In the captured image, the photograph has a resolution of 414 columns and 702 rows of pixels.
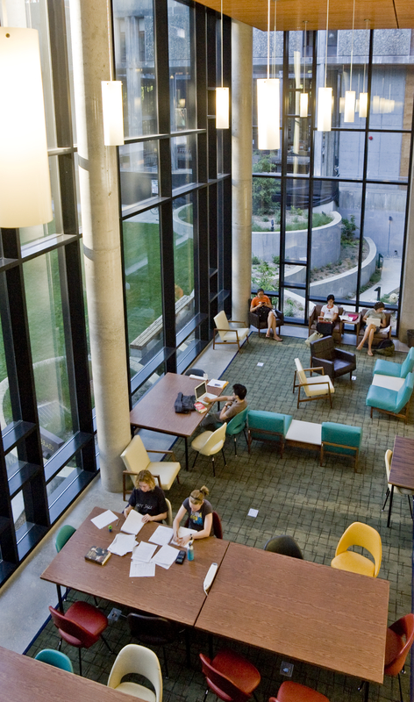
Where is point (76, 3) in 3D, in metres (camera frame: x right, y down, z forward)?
(-1.25, -3.33, 6.04)

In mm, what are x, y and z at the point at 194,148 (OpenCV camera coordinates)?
(-215, -3414, 10617)

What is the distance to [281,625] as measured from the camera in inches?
196

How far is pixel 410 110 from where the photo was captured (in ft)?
37.4

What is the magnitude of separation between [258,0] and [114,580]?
731 cm

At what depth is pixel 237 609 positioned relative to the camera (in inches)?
203

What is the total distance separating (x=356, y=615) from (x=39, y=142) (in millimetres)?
4405

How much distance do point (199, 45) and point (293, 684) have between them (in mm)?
9232

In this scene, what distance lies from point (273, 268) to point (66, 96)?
738 cm

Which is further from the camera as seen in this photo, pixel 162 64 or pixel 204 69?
pixel 204 69

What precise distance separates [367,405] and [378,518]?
259cm

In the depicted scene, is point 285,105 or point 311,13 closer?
point 311,13

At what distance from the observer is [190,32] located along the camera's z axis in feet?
32.8

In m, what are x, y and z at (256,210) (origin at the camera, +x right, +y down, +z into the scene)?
(1.04, -2.96, 13.20)

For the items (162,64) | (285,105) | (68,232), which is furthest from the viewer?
(285,105)

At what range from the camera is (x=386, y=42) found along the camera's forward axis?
11258 millimetres

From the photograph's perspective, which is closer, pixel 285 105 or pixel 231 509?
pixel 231 509

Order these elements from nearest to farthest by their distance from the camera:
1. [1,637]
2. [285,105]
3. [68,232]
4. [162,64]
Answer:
[1,637] → [68,232] → [162,64] → [285,105]

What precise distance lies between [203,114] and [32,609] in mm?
7984

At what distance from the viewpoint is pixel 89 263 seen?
22.6 feet

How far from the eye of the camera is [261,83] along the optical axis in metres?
5.02

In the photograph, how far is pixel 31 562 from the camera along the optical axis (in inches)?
267

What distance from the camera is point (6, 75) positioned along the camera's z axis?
2.16 m
